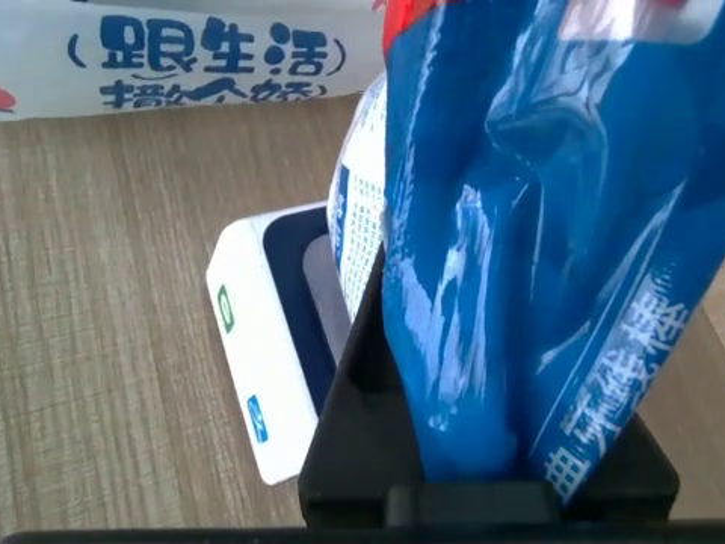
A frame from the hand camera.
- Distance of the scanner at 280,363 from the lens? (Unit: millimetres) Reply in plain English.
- From where the picture was taken, the scanner at 280,363 is about 165 mm away.
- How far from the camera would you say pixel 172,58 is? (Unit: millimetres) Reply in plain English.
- Pixel 172,58 has a depth from the camera of 222 mm.
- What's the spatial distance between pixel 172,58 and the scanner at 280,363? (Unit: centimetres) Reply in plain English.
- The Euclidean distance from pixel 172,58 to the scanner at 280,363 measures 14.7 cm.
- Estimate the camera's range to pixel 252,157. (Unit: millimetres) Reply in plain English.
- The z-distance from the camera to pixel 252,157 is 254 mm.
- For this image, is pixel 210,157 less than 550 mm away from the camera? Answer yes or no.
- yes
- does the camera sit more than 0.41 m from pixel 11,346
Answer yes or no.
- no
